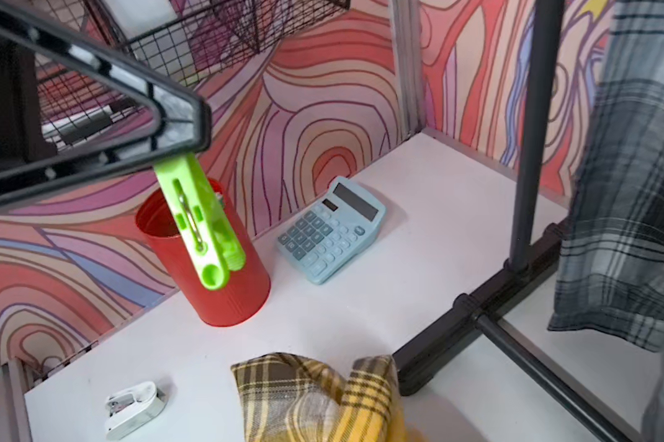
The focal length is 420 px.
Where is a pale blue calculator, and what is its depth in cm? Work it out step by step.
Location: (332, 229)
Edge pixels: (294, 266), (372, 194)
Span in the image = √((372 - 294)² + (266 - 194)²) = 106 px
Physical span ≈ 15.0 cm
Distance = focal length × physical span / span in the image = 420 × 15.0 / 106 = 59.4 cm
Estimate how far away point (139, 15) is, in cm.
36.2
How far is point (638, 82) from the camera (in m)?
0.296
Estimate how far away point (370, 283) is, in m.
0.566
